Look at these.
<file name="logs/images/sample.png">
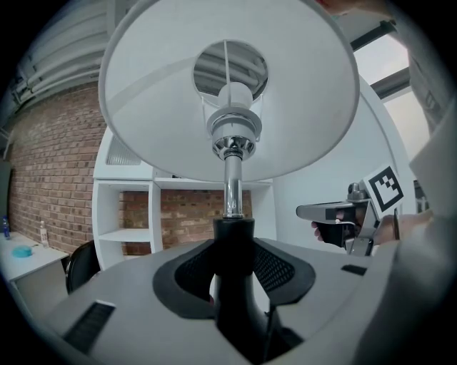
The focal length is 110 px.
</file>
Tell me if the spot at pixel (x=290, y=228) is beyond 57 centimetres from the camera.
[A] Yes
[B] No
A
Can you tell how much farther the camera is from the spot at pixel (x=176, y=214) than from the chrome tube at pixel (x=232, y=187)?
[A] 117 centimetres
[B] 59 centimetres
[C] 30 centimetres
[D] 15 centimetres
B
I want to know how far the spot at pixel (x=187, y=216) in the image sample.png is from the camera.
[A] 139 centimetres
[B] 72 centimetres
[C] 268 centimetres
B
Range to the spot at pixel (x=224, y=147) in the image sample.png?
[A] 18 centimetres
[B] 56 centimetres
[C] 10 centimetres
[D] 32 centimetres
C
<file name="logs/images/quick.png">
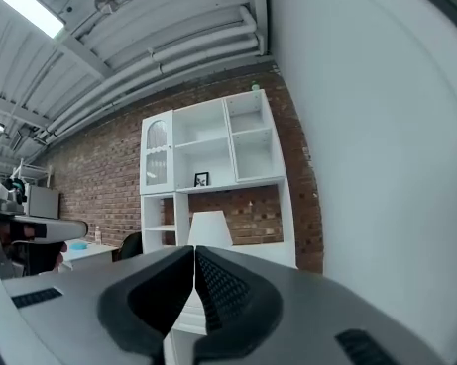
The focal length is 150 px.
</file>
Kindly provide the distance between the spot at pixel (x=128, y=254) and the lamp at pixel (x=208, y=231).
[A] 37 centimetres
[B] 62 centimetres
B
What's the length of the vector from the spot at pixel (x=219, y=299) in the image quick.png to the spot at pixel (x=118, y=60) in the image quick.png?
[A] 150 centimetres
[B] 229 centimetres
B
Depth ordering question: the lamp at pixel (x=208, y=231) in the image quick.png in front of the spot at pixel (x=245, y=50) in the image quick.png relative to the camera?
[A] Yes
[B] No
A
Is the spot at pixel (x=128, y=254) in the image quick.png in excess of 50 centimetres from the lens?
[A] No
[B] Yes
B
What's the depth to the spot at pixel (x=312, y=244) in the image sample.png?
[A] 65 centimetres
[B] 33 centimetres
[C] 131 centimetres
A
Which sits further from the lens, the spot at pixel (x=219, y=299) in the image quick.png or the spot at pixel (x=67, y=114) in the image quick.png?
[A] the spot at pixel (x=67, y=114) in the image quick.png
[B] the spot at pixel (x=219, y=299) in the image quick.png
A
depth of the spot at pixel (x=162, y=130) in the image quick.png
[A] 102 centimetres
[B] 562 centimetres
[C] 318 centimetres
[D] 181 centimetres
A
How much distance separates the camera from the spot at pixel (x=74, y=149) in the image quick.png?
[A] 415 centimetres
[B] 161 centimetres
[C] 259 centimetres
B
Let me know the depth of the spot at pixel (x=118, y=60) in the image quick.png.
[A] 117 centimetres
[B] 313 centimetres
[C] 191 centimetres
A
